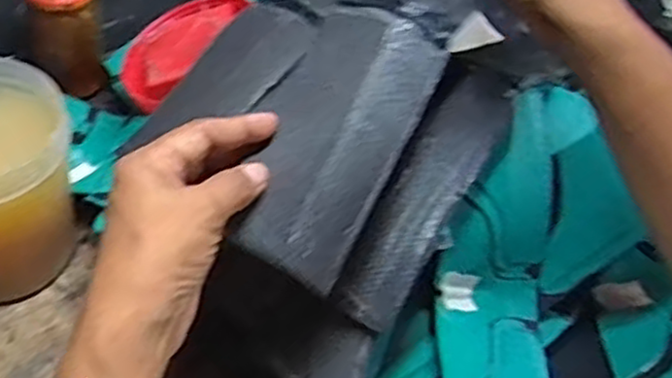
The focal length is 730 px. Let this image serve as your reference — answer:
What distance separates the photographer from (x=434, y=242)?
0.443m

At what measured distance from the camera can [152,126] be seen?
0.521 metres

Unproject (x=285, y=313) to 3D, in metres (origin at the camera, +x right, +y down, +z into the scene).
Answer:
(-0.032, 0.077, 0.459)

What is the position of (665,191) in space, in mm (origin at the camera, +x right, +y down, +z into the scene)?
(173, 1, 407)

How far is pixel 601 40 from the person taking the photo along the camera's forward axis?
0.398 meters

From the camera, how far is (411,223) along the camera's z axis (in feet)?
1.476

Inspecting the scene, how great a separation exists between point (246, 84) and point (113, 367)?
268 mm

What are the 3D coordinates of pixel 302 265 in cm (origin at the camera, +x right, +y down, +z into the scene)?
(-1.8, 4.0, 38.1)

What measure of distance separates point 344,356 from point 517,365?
13.0 centimetres

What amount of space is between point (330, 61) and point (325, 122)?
43mm

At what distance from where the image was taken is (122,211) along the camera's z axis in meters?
0.323

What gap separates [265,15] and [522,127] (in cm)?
20.6

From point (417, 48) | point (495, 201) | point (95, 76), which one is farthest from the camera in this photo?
point (95, 76)

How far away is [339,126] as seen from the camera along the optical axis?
41.6cm

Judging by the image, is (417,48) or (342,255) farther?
(417,48)

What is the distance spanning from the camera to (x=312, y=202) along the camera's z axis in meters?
0.395

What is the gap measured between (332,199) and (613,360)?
0.881ft

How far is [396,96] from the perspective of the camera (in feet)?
1.403

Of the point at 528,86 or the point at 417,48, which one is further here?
the point at 528,86

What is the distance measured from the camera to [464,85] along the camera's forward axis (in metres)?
0.502

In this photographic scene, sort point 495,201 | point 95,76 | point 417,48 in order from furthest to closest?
point 95,76
point 495,201
point 417,48

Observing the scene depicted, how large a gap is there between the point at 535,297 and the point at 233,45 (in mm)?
282

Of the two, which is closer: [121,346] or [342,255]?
[121,346]
